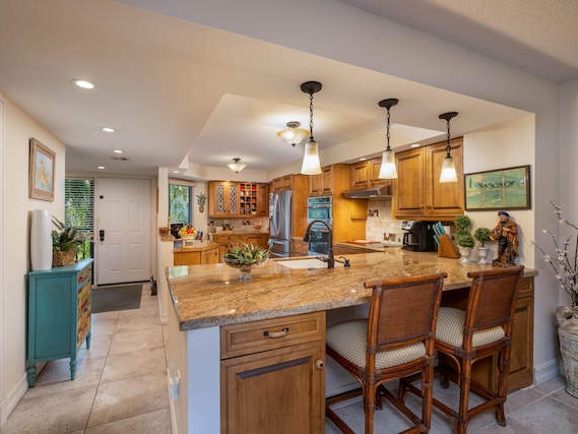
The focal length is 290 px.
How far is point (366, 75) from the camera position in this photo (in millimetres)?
1565

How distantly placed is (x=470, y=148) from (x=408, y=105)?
107 cm

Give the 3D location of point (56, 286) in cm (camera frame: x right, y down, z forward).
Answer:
(-182, 54, 218)

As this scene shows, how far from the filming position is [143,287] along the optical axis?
5.15m

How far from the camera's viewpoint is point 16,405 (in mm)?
1920

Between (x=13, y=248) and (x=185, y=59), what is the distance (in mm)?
1773

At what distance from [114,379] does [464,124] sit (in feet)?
11.6

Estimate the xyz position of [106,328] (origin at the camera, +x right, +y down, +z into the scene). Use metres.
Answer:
(-2.13, 1.30, 3.26)

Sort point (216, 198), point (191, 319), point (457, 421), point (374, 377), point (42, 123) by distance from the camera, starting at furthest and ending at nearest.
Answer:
point (216, 198) → point (42, 123) → point (457, 421) → point (374, 377) → point (191, 319)

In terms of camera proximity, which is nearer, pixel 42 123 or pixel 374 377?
pixel 374 377

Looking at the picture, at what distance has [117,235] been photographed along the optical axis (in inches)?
206

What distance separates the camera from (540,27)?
1.70 meters

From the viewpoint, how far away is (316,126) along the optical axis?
11.0ft

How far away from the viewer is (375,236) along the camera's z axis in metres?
4.31

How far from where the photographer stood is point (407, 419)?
1.91 m

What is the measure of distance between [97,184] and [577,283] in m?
6.32

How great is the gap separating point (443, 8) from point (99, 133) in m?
2.74

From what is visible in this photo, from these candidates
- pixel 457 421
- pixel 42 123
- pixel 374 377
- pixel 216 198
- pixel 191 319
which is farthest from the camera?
pixel 216 198

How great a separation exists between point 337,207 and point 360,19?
2917mm

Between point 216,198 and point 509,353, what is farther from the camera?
point 216,198

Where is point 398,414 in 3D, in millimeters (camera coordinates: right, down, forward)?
(720, 1303, 1952)

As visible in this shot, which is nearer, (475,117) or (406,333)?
(406,333)

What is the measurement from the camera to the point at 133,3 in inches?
39.5
